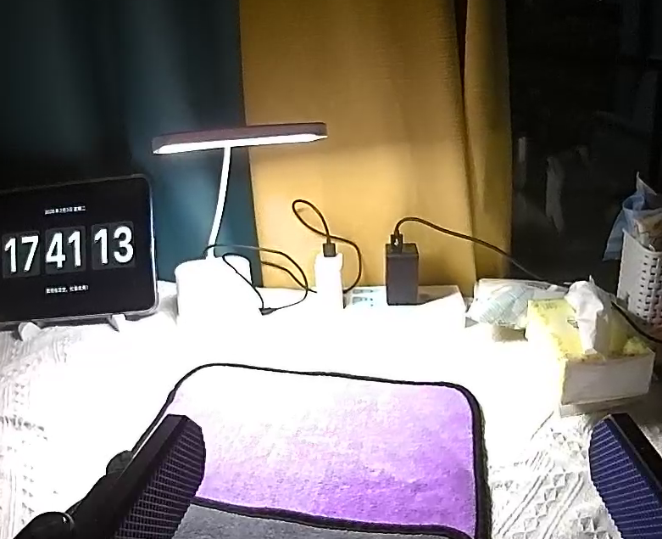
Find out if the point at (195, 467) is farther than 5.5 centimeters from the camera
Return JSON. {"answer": true}
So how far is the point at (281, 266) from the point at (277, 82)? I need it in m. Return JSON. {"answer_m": 0.242}
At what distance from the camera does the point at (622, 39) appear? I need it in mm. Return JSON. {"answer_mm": 546}
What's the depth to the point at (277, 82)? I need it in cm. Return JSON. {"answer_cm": 58.4}
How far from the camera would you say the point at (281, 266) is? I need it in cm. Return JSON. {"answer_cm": 69.8}
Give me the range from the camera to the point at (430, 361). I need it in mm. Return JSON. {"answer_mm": 553}
